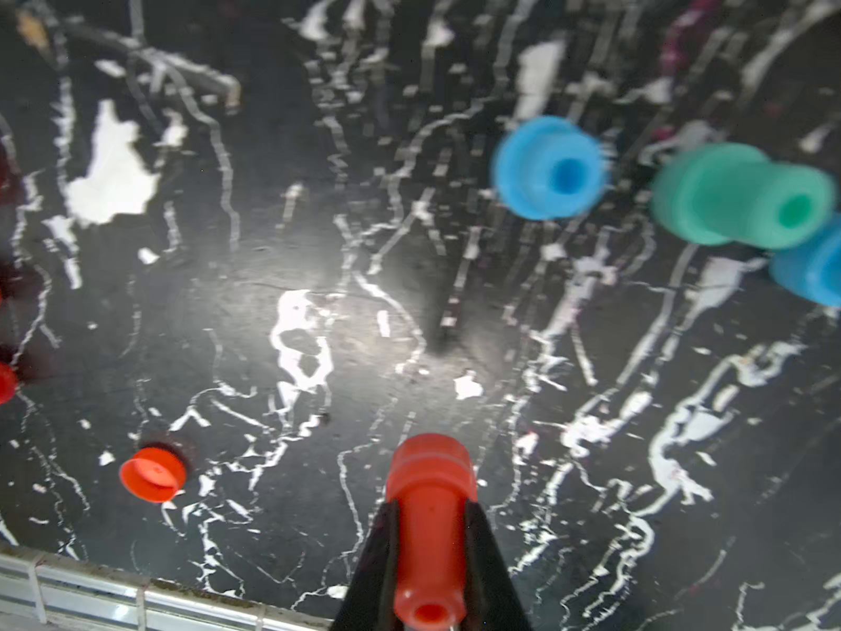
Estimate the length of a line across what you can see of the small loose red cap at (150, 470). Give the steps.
Real size ~ 2.7 cm
Edge pixels: (134, 454), (175, 495)
Size in the image = sqrt((175 - 134)**2 + (495 - 454)**2) = 58 px
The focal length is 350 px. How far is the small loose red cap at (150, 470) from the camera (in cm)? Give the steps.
Depth = focal length * real size / size in the image = 350 * 2.7 / 58 = 16.3 cm
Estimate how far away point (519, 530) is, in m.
0.082
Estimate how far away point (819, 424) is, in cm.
15.1
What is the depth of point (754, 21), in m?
0.099
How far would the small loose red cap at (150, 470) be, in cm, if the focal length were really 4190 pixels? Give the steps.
Depth = focal length * real size / size in the image = 4190 * 2.7 / 58 = 195.1 cm
